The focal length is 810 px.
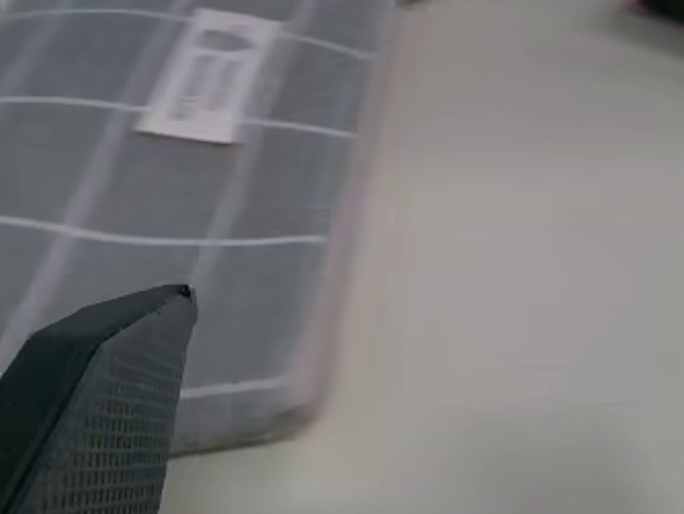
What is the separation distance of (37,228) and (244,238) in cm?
4.8

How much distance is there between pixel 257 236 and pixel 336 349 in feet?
0.11

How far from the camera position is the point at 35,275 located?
0.18m

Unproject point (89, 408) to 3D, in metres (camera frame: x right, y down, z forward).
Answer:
(-0.022, 0.013, 0.072)

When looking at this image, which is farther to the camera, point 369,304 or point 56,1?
point 56,1

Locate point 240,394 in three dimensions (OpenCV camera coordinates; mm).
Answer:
(-19, 26, 158)

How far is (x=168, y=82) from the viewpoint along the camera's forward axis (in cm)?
22.3

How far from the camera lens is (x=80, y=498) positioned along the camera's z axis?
0.229 feet

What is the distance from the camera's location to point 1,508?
0.06m

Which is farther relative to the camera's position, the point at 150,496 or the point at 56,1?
the point at 56,1

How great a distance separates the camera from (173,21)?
0.799ft

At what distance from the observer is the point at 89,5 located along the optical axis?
0.819 feet

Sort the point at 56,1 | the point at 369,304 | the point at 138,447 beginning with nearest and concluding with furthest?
the point at 138,447
the point at 369,304
the point at 56,1

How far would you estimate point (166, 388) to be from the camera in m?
0.10

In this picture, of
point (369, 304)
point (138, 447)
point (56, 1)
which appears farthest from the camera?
point (56, 1)

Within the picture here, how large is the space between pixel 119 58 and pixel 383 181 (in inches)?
3.41

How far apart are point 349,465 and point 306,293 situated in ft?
0.14

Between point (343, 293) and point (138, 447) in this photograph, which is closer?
point (138, 447)

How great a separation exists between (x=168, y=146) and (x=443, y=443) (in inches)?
4.12

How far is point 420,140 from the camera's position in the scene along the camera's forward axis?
0.22 m

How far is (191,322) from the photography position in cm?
10.5

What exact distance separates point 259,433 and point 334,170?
0.07 meters

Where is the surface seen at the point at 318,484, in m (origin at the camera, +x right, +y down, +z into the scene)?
(-0.004, 0.040, 0.145)
